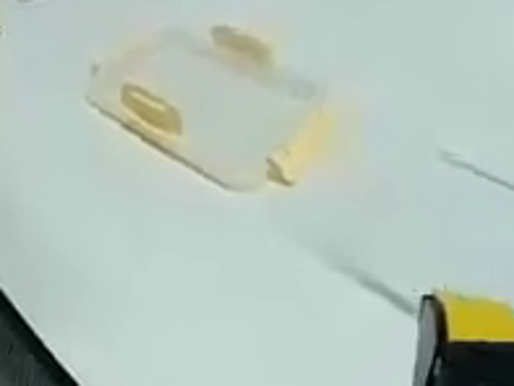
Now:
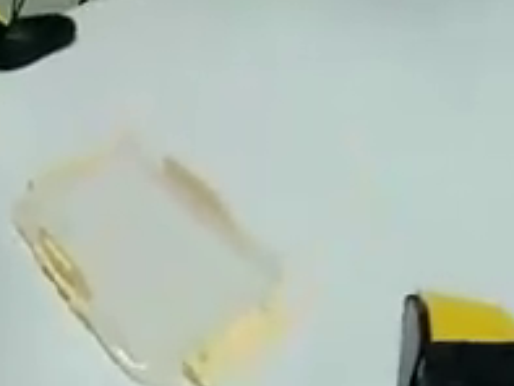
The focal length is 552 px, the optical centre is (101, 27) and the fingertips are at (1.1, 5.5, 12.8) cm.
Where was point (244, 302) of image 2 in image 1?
[304, 116]
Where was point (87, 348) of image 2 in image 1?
[179, 174]
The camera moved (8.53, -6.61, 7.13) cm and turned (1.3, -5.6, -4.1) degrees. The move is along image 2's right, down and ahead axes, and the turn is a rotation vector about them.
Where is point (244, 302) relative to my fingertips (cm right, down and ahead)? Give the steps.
Same point in image 1: (304, 116)
Lens distortion: too large to triangulate
Estimated depth ≈ 26.8 cm
Right of the camera ≈ 7.8 cm
Down from the camera ≈ 15.1 cm
From the fingertips = (right, down, depth) - fingertips = (7.8, 15.1, 26.8) - (1.1, 5.5, 12.8) = (6.7, 9.6, 14.0) cm
Would closing now pinch that exact spot? no
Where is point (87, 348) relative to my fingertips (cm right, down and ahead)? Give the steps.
Same point in image 1: (179, 174)
Lens distortion: too large to triangulate
Estimated depth ≈ 26.2 cm
Right of the camera ≈ -0.8 cm
Down from the camera ≈ 17.3 cm
From the fingertips = (right, down, depth) - fingertips = (-0.8, 17.3, 26.2) - (1.1, 5.5, 12.8) = (-1.9, 11.8, 13.4) cm
Would closing now pinch that exact spot? no
